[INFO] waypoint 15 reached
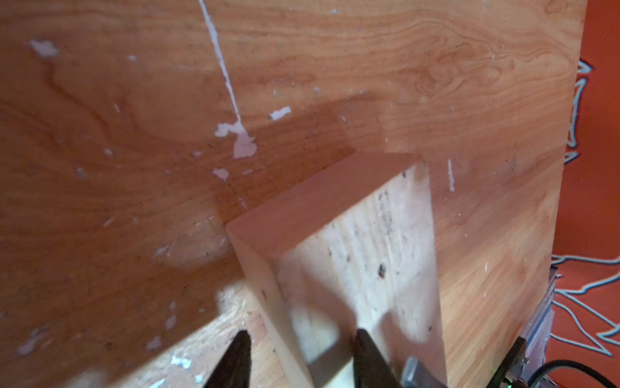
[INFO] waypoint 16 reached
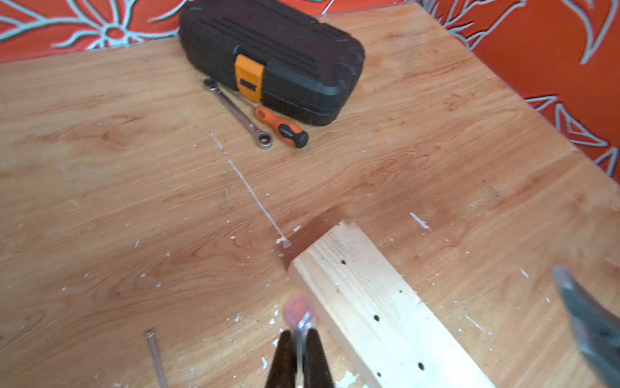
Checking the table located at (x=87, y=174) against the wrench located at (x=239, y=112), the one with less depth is the table.
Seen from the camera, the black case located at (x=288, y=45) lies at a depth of 34.2 cm.
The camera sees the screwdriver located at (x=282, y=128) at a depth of 33.5 cm.
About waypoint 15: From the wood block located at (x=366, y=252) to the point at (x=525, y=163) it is 32.8 cm.
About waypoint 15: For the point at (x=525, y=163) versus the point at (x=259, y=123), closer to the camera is the point at (x=259, y=123).
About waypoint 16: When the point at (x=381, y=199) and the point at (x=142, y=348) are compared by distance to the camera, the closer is the point at (x=142, y=348).
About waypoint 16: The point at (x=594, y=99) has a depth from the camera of 50.3 cm.
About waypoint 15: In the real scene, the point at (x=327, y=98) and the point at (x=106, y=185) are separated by 9.2 cm, point to point.
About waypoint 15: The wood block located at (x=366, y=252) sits 9.2 cm from the camera.
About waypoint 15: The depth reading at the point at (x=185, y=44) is 8.4 cm.
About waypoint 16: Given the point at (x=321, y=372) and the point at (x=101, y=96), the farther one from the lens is the point at (x=101, y=96).
